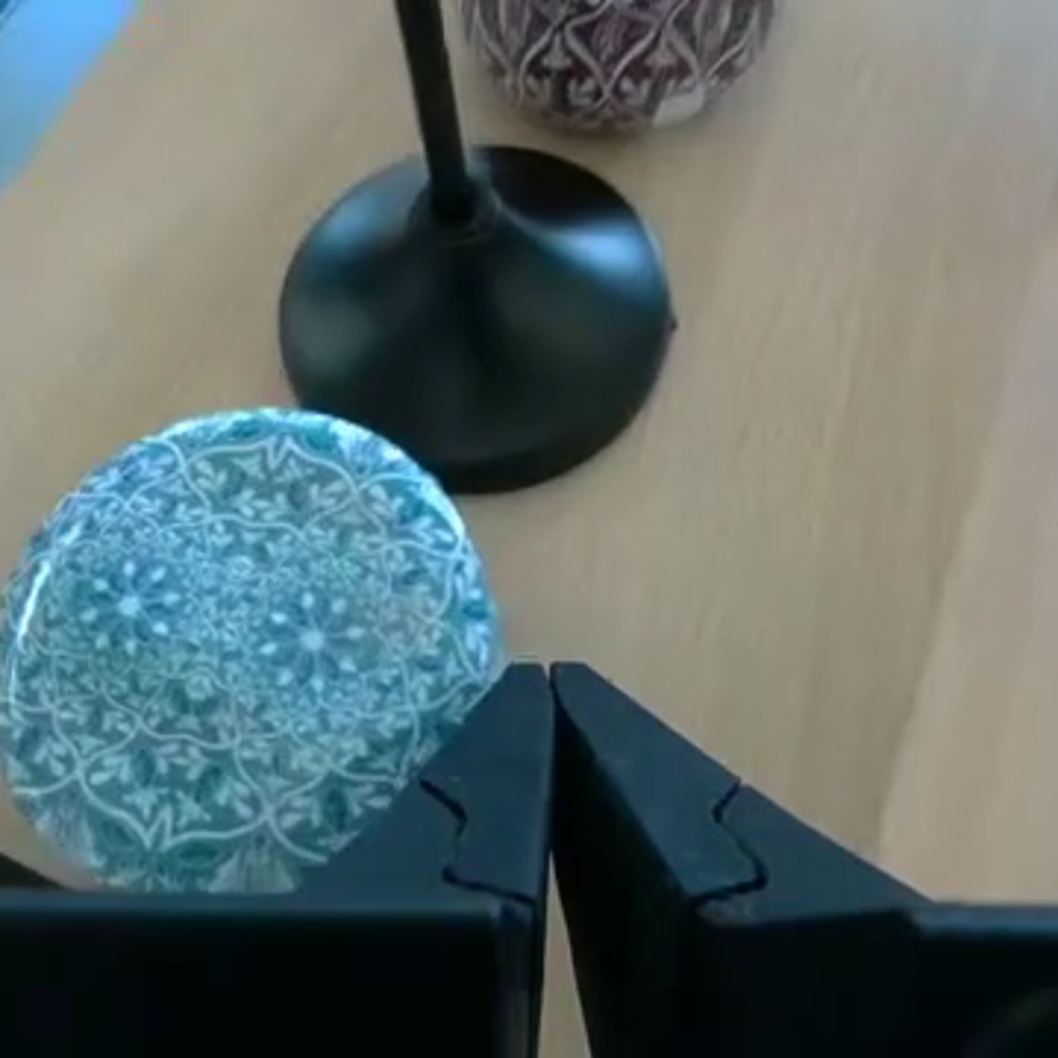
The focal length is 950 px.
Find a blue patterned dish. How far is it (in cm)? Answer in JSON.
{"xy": [245, 650], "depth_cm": 10.9}
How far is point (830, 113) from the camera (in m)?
0.367
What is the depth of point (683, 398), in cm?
32.7
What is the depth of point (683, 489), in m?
0.314
